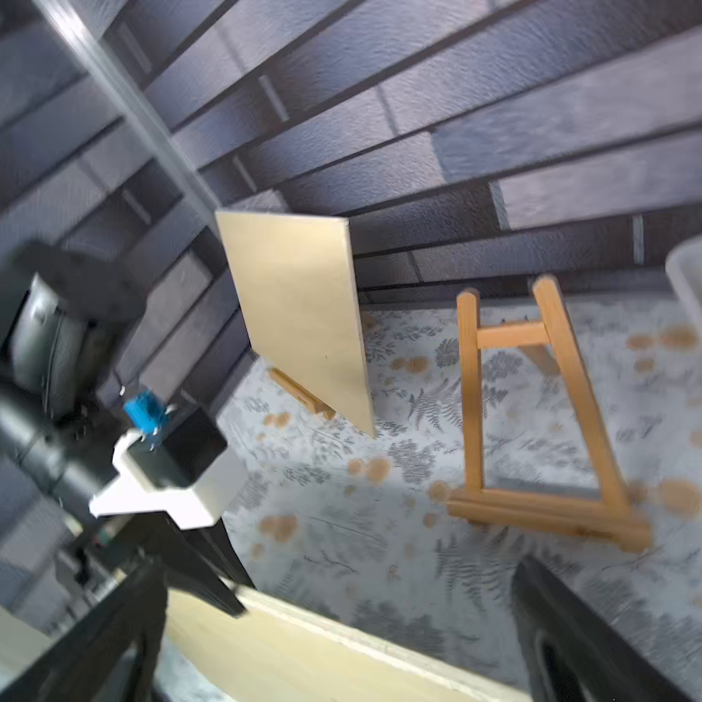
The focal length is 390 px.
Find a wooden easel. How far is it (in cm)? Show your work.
Pixel: (605, 518)
Opposite edges: (549, 531), (560, 290)
Apparent span = sqrt((560 - 549)**2 + (531 - 290)**2) = 241 px
Physical span ~ 24.2 cm
Depth = focal length * physical span / apparent span = 390 * 24.2 / 241 = 39.2 cm
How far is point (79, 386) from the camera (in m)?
0.227
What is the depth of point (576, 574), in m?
0.402
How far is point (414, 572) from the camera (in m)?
0.479
